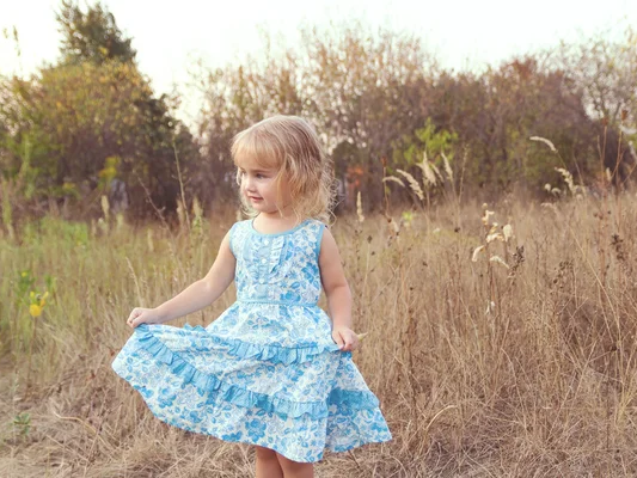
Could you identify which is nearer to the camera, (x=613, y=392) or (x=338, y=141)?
(x=613, y=392)

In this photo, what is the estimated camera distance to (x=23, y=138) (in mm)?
9110

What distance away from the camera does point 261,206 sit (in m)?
1.90

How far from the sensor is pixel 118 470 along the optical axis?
2760mm

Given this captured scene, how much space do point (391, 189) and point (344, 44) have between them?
2.96 metres

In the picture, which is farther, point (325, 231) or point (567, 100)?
point (567, 100)

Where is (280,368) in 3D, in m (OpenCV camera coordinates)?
(-0.10, 0.35, 1.80)

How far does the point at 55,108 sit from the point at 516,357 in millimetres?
8922

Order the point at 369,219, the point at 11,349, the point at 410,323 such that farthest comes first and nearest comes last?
the point at 369,219 > the point at 11,349 > the point at 410,323

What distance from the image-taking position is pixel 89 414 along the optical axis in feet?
10.6

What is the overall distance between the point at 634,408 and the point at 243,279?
139 cm

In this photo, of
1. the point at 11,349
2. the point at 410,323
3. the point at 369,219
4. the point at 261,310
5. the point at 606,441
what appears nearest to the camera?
the point at 261,310

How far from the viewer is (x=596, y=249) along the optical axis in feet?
11.5

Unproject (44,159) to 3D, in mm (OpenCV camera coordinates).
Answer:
(-3848, -1117, 9339)

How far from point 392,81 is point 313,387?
389 inches

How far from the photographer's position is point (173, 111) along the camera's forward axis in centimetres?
1024

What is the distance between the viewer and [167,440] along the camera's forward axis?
2850 millimetres

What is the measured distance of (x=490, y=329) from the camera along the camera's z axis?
2766mm

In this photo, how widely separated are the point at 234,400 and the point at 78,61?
18.7 meters

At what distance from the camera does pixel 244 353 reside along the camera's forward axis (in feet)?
5.97

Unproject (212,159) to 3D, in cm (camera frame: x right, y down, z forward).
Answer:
(-150, -112, 941)

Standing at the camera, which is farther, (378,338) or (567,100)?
(567,100)

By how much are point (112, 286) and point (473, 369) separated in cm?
275
